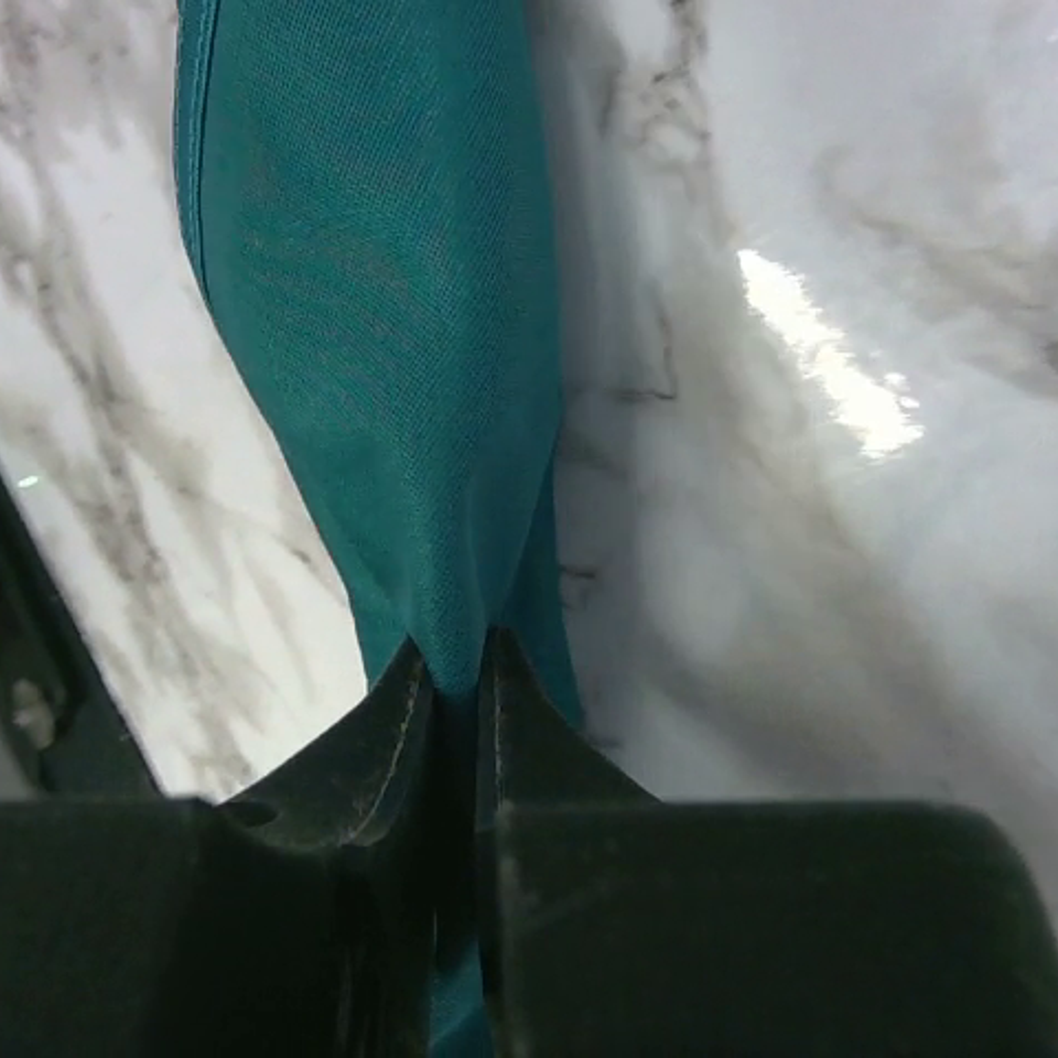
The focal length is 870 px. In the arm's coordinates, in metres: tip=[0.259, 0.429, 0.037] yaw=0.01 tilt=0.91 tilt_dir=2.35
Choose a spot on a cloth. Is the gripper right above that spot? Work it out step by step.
Cloth: at (360, 153)
Where the gripper would land: (537, 617)
Gap right in the picture ≈ -0.008 m
Gap up in the picture ≈ 0.079 m
Picture right, in the arm's axes = (cos(yaw), sin(yaw)) = (cos(0.01), sin(0.01)) = (1.000, 0.010)
Picture up, in the arm's axes = (-sin(yaw), cos(yaw)) = (-0.010, 1.000)
Move = gap right × picture right + gap up × picture up = -0.008 × (1.000, 0.010) + 0.079 × (-0.010, 1.000) = (-0.009, 0.079) m
New position = tip + move = (0.259, 0.429) + (-0.009, 0.079) = (0.250, 0.508) m
Length of the move = √((-0.009)² + 0.079²) = 0.080 m
Lined up (within 0.02 m)? 0.080 ≥ 0.02, so no
